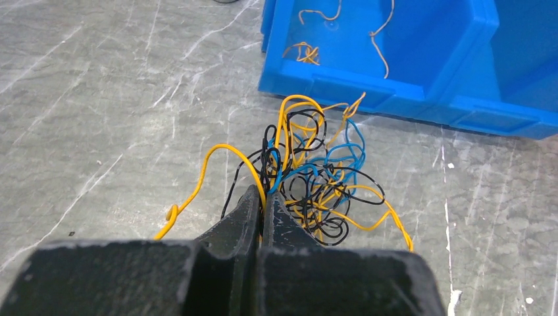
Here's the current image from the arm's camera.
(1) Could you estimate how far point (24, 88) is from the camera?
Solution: 9.1 in.
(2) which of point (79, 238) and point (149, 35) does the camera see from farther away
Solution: Point (149, 35).
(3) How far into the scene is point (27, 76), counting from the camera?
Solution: 9.2 in.
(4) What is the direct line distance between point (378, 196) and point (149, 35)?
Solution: 10.5 in.
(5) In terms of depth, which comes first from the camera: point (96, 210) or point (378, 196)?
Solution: Point (96, 210).
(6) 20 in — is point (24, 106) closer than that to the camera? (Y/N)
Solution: Y.
